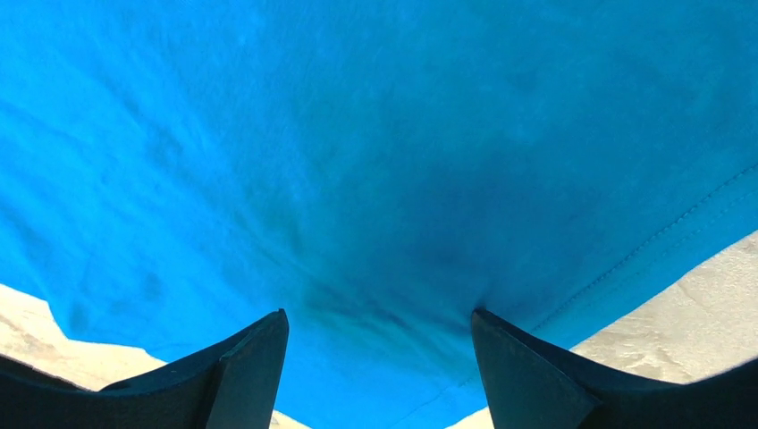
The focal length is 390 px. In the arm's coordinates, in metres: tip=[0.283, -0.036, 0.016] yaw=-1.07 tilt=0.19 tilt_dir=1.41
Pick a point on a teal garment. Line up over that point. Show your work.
Teal garment: at (380, 165)
Where the gripper would land: (382, 300)
Offset right in the image ≈ -0.001 m
Offset up in the image ≈ 0.059 m
Image right, in the arm's axes = (cos(yaw), sin(yaw)) = (cos(-1.07), sin(-1.07)) = (0.480, -0.877)
Image up, in the arm's axes = (-sin(yaw), cos(yaw)) = (0.877, 0.480)
Move = offset right · image right + offset up · image up = -0.001 · (0.480, -0.877) + 0.059 · (0.877, 0.480) = (0.051, 0.029) m
Goal = tip + move = (0.283, -0.036) + (0.051, 0.029) = (0.334, -0.007) m
Distance to move = √(0.051² + 0.029²) = 0.059 m
Lined up already (within 0.02 m)? 0.059 ≥ 0.02, so no
